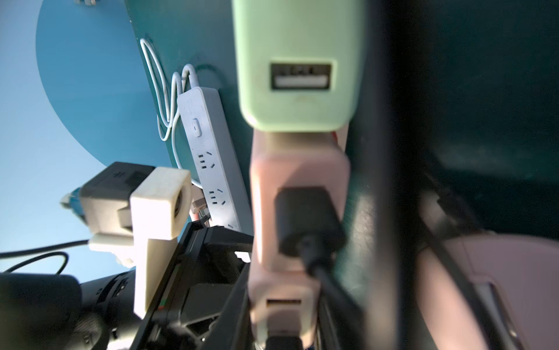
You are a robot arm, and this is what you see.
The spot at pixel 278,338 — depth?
7.5 centimeters from the camera.
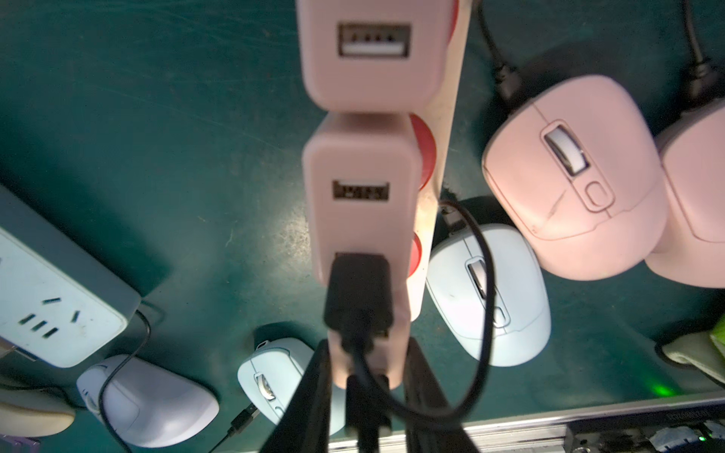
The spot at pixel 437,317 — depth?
18.7 centimeters from the camera.
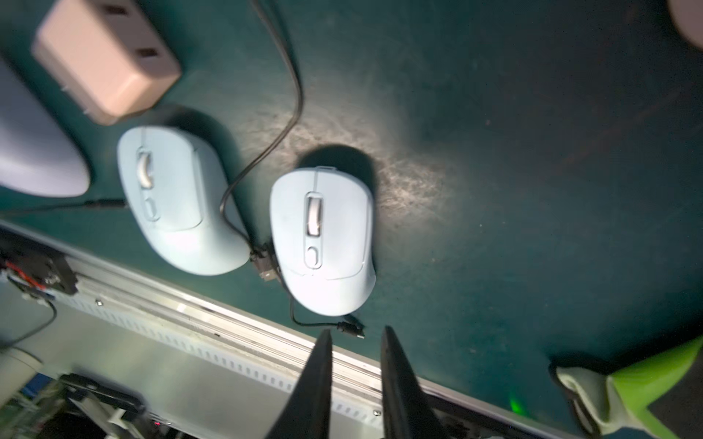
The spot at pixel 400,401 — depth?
6.6 centimeters from the camera.
